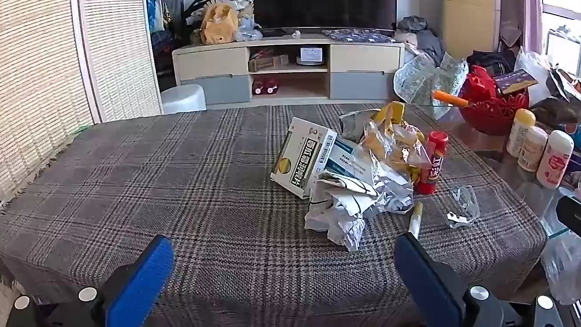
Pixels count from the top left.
Suppose two grippers wait at opposite side edges of the image. Which one, right or left, has the shorter reach to the yellow snack bag seen at (396, 136)? right
Should the camera pan right to bring the red tube to the centre of the shot? yes
